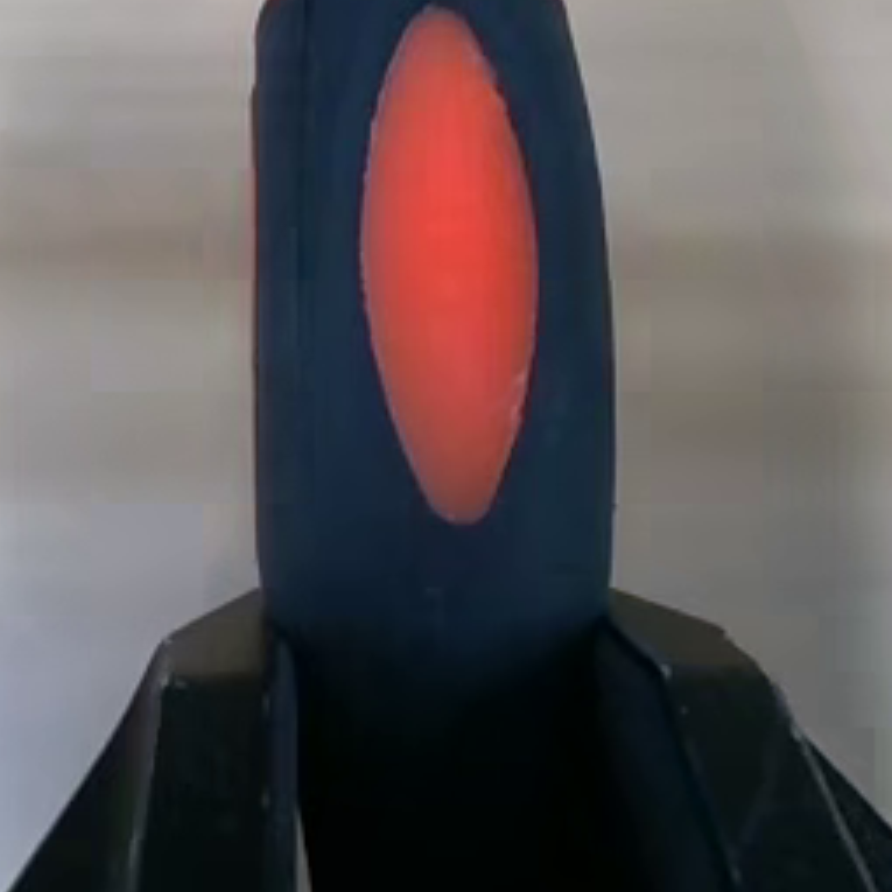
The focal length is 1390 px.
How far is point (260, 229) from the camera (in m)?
0.092
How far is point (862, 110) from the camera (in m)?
0.136
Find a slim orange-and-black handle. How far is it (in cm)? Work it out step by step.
Location: (428, 194)
Edge pixels: (266, 603), (606, 596)
Span in the image = sqrt((606 - 266)^2 + (603 - 596)^2) = 340 px
Real span ≈ 2.1 cm
Distance = focal length * real span / span in the image = 1390 * 2.1 / 340 = 8.6 cm
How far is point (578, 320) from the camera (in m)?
0.088
